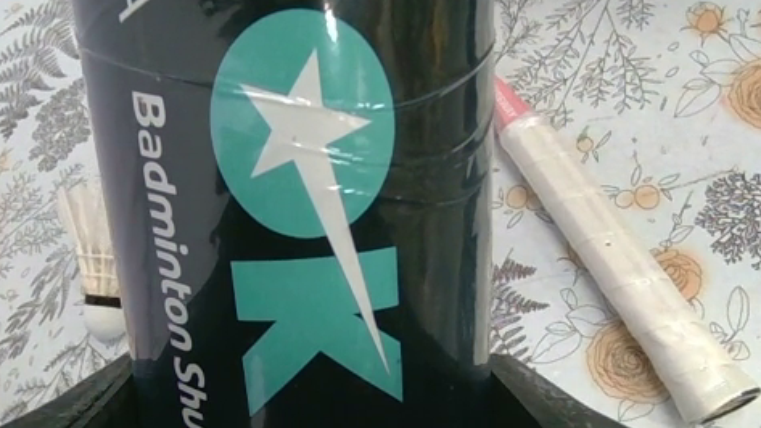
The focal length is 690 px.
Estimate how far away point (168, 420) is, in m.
0.111
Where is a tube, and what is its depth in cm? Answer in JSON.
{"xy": [283, 10], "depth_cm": 8.5}
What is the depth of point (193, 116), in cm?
9.0
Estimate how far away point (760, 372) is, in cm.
28.9
